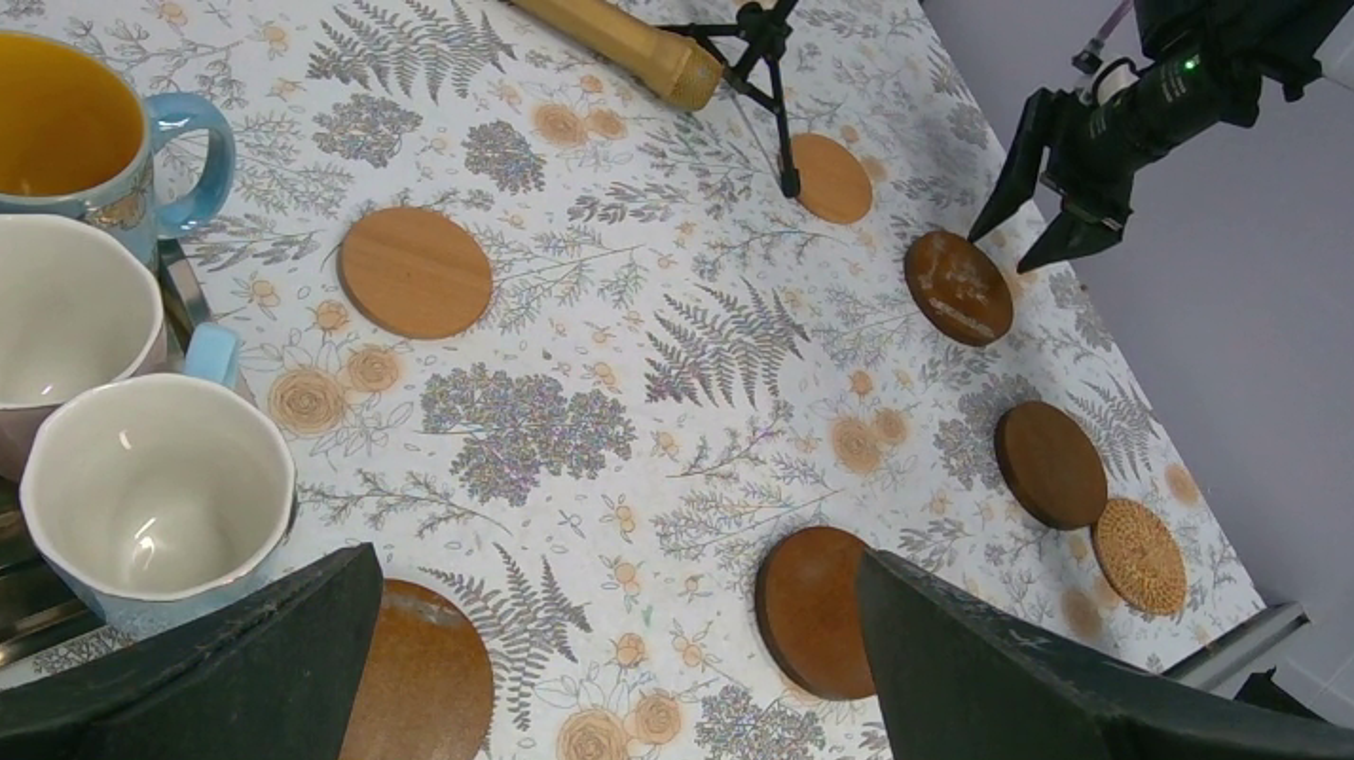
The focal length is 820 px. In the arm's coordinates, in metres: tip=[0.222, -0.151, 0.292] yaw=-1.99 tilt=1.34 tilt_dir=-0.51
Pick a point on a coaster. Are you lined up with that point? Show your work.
Coaster: at (423, 702)
Where the gripper would land, going straight down: (383, 740)
Offset right in the image ≈ 0.016 m
Offset up in the image ≈ 0.018 m
Image right, in the arm's axes = (cos(yaw), sin(yaw)) = (cos(-1.99), sin(-1.99)) = (-0.407, -0.913)
Image up, in the arm's axes = (-sin(yaw), cos(yaw)) = (0.913, -0.407)
Move = offset right · image right + offset up · image up = 0.016 · (-0.407, -0.913) + 0.018 · (0.913, -0.407) = (0.010, -0.022) m
Target = tip + move = (0.222, -0.151) + (0.010, -0.022) = (0.232, -0.173) m
Distance to move = √(0.010² + (-0.022)²) = 0.024 m
Lined up (within 0.02 m)? 0.024 ≥ 0.02, so no
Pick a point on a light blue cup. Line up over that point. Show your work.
Light blue cup: at (156, 488)
Where the gripper would land, going straight down: (383, 740)
Offset right in the image ≈ -0.108 m
Offset up in the image ≈ 0.080 m
Image right, in the arm's axes = (cos(yaw), sin(yaw)) = (cos(-1.99), sin(-1.99)) = (-0.407, -0.913)
Image up, in the arm's axes = (-sin(yaw), cos(yaw)) = (0.913, -0.407)
Move = offset right · image right + offset up · image up = -0.108 · (-0.407, -0.913) + 0.080 · (0.913, -0.407) = (0.117, 0.066) m
Target = tip + move = (0.222, -0.151) + (0.117, 0.066) = (0.339, -0.085) m
Distance to move = √(0.117² + 0.066²) = 0.134 m
Lined up to begin with (within 0.02 m)? 0.134 ≥ 0.02, so no
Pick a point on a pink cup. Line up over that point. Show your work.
Pink cup: at (16, 323)
Where the gripper would land, going straight down: (383, 740)
Offset right in the image ≈ -0.175 m
Offset up in the image ≈ 0.144 m
Image right, in the arm's axes = (cos(yaw), sin(yaw)) = (cos(-1.99), sin(-1.99)) = (-0.407, -0.913)
Image up, in the arm's axes = (-sin(yaw), cos(yaw)) = (0.913, -0.407)
Move = offset right · image right + offset up · image up = -0.175 · (-0.407, -0.913) + 0.144 · (0.913, -0.407) = (0.203, 0.101) m
Target = tip + move = (0.222, -0.151) + (0.203, 0.101) = (0.425, -0.050) m
Distance to move = √(0.203² + 0.101²) = 0.227 m
Lined up to begin with (within 0.02 m)? 0.227 ≥ 0.02, so no
